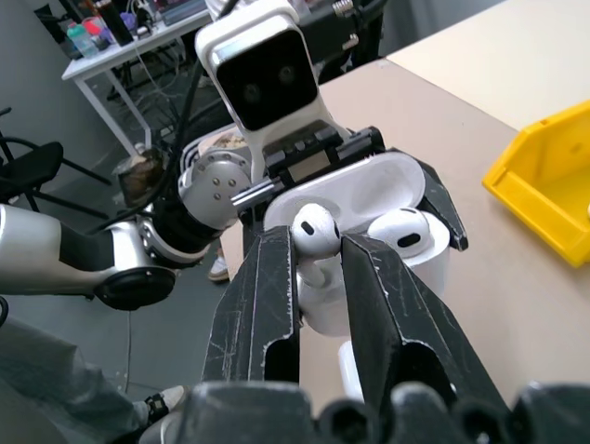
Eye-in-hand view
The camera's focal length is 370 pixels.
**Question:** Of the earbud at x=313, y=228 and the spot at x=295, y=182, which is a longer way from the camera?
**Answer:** The spot at x=295, y=182 is the farther one.

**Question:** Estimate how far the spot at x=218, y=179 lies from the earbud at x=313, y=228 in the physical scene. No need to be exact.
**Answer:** Somewhere around 7 inches.

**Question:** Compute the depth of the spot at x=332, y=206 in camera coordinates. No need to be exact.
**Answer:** 5 inches or so.

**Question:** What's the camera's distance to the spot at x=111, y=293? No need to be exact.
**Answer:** About 12 inches from the camera.

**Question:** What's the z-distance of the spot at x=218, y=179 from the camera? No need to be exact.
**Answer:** Roughly 10 inches from the viewpoint.

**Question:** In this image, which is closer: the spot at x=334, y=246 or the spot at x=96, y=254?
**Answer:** That would be the spot at x=334, y=246.

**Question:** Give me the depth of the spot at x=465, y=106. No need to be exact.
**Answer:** The depth is 19 inches.

